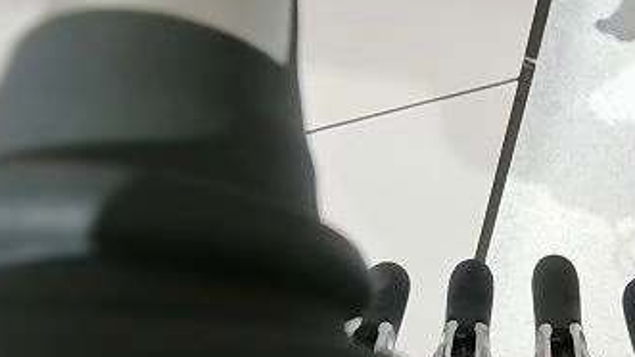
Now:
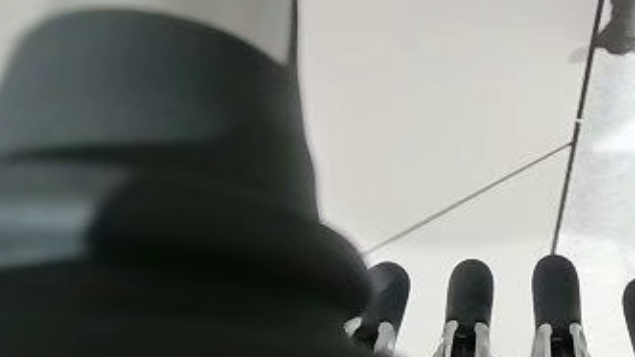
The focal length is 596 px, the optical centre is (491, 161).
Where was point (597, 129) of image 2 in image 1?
[551, 71]
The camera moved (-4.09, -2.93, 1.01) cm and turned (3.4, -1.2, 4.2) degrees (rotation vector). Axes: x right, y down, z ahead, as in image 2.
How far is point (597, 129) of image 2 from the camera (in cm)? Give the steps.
Match in image 1: (551, 71)
Lens distortion: small
Corrected for the turn = (551, 71) rotated by (-3.4, 1.2, -4.2) degrees = (558, 102)
Parallax in x = 558 - 597 = -39 px
Pixels from centre = 558 - 491 = 67 px
Depth = (focal length · move right - pixels from centre · move ahead) / parallax = (596 · (-4.09) - 67 · 1.01) / (-39) = (-2437.64 - 67.67) / (-39) = -2505.31 / (-39) = 64.2 cm
